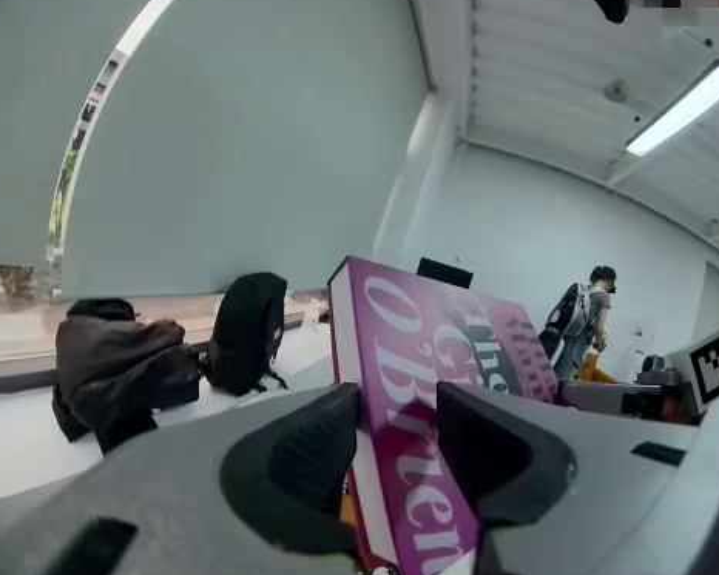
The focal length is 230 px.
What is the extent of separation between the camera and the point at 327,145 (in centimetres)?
77.5

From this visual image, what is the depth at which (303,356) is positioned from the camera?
103.5cm

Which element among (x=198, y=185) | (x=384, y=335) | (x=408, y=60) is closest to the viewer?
(x=384, y=335)

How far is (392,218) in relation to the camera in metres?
1.648

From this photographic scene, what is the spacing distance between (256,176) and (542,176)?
2.744 meters

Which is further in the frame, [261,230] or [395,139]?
[395,139]

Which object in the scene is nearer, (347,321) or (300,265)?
(347,321)

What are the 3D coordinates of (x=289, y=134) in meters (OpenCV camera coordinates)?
(-0.224, -0.455, 0.619)

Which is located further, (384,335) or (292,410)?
(384,335)

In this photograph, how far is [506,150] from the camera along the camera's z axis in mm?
1989

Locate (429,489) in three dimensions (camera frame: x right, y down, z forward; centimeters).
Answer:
(2.8, 9.3, 8.5)

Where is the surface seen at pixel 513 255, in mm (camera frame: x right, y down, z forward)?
(1616, -334, 2121)

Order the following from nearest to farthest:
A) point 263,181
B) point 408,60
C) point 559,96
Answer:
point 263,181, point 408,60, point 559,96

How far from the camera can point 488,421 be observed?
0.195 ft

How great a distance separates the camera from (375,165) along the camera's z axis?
112.7cm

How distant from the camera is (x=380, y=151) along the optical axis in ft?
3.624

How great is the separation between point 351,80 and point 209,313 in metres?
1.018

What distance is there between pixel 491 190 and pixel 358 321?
2684 mm

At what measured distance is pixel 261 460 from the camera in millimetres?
49

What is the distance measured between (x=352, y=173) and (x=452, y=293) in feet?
3.317

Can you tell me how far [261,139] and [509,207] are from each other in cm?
245.8

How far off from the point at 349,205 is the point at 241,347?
2.663 ft

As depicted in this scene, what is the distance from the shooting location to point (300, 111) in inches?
23.53
